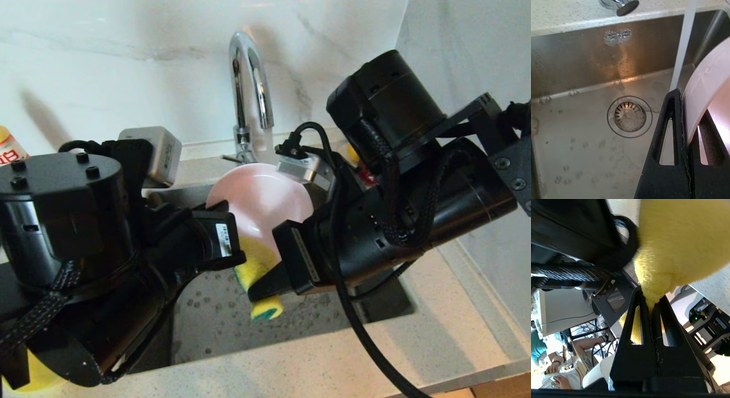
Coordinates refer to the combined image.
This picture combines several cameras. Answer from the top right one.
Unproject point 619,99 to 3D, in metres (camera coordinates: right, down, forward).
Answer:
(-0.027, 0.000, 0.615)

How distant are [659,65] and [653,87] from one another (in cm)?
6.3

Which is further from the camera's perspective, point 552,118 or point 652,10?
point 552,118

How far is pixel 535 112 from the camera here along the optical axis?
588mm

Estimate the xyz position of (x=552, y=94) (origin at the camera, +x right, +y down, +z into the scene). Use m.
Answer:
(-0.194, -0.014, 0.598)

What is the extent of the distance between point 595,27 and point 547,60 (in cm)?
12.7

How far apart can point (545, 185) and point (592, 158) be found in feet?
0.378

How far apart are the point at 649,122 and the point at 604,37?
244 mm

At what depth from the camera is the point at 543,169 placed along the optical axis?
0.536 m

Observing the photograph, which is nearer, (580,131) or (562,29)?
(562,29)

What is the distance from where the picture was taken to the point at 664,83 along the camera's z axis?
0.642 metres

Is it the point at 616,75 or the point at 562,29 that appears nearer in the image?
the point at 562,29

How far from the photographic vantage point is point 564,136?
569mm

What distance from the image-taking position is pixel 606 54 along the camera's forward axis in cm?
51.9

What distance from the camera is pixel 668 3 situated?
0.474 meters

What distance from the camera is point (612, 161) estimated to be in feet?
1.782

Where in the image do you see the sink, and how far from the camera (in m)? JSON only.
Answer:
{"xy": [540, 94], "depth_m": 0.584}

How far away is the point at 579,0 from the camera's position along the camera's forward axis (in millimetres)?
445
